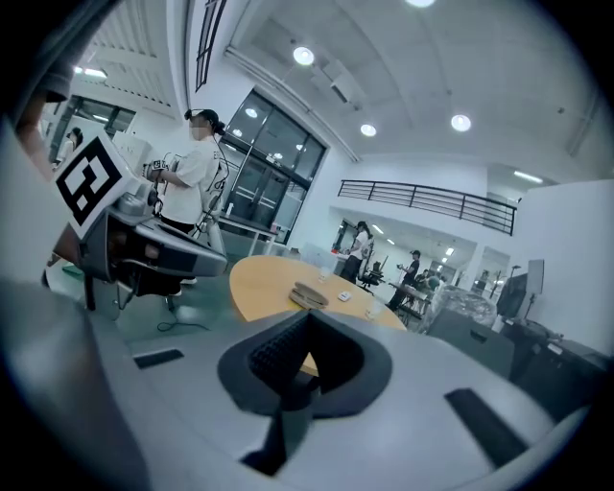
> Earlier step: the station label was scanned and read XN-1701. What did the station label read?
XN-1701
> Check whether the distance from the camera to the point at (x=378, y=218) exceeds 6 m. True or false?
false
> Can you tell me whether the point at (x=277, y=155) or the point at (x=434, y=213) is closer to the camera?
point at (x=434, y=213)
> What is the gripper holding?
Nothing that can be seen.
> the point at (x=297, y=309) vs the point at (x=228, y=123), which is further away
point at (x=228, y=123)
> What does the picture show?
A fisheye view from a gripper facing a round wooden table in a bright, high-ceilinged room, with several people standing in the background.
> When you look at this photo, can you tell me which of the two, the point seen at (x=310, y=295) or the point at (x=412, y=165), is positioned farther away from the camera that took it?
point at (x=412, y=165)
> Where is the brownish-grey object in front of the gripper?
It is on the wooden table.
